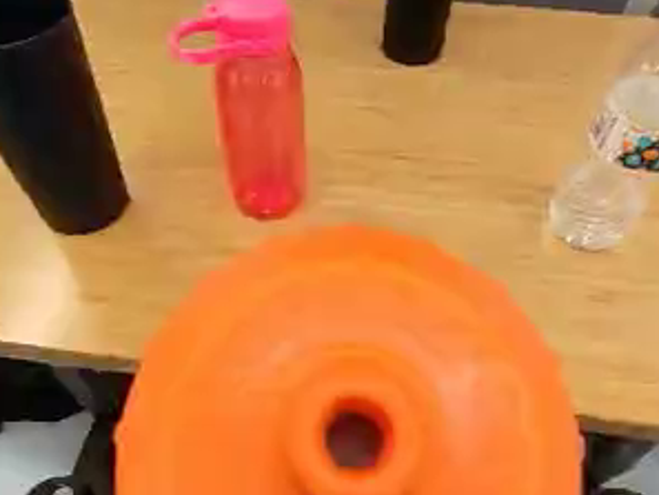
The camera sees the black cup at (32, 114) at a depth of 34.6 centimetres.
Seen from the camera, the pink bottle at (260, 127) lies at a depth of 38.6 centimetres.
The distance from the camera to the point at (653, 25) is 70.5 centimetres.
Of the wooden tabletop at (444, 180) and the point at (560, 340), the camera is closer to the point at (560, 340).
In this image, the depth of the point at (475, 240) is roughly 44.0 centimetres.
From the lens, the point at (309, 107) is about 56.4 centimetres away.
